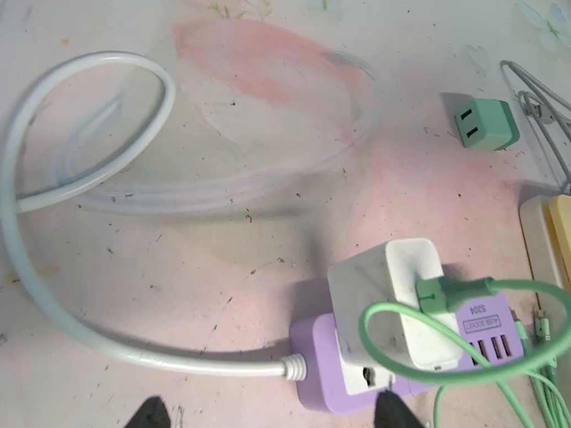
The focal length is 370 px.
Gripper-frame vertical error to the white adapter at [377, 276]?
down: 3 cm
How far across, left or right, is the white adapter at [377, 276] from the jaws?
right: 5 cm
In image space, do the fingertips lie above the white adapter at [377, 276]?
no
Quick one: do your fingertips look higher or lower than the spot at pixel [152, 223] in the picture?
lower
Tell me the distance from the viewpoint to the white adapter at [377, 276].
18 cm
